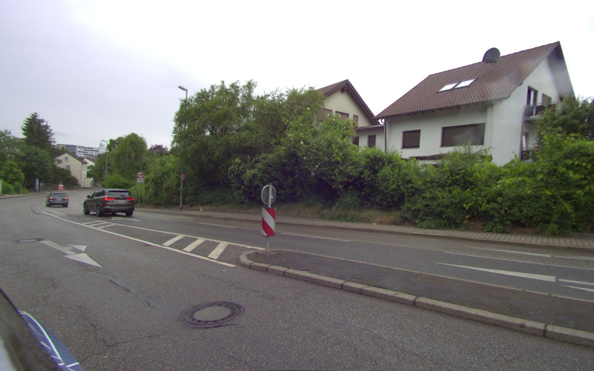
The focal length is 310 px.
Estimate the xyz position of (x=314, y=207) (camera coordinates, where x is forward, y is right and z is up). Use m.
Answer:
(17.62, 1.28, -1.29)

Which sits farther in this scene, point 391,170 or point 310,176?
point 310,176

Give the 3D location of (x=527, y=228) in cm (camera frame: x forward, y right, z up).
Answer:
(1113, 847, -153)

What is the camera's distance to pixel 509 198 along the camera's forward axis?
1126cm

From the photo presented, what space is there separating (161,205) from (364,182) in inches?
843

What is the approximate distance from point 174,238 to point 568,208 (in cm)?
1298

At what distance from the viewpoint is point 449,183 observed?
13.1m

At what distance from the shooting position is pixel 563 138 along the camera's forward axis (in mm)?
11140

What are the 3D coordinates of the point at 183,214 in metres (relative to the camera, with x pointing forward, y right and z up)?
(22.95, -8.10, -2.18)

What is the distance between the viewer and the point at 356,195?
1634cm

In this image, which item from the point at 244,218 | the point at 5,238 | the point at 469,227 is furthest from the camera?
the point at 244,218

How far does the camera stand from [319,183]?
18.3 m

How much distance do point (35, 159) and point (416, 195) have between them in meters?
95.7

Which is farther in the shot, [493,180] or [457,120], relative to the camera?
[457,120]

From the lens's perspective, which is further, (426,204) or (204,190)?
(204,190)

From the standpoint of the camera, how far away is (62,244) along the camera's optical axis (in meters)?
8.76

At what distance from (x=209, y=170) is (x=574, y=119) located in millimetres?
21463

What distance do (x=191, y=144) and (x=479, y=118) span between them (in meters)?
20.0

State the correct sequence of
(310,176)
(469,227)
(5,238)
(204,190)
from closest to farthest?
(5,238)
(469,227)
(310,176)
(204,190)

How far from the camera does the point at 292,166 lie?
17.8m

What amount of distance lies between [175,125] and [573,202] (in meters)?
24.7

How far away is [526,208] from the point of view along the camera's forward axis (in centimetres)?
1089

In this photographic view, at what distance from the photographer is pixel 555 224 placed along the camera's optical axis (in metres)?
10.5
